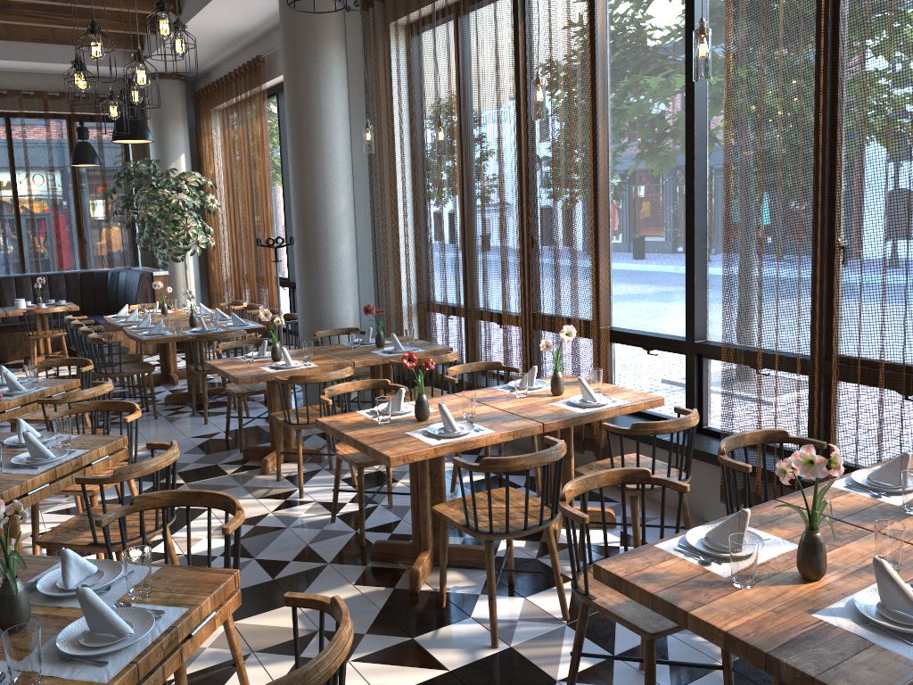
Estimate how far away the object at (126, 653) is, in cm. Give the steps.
Edges: (43, 674), (186, 608)
Physical size ≈ 40.2 cm
Size in the image = sqrt((186 - 43)^2 + (674 - 608)^2) = 157 px
Focal length ≈ 790 px
Depth = focal length * physical size / size in the image = 790 * 40.2 / 157 = 202.3 cm
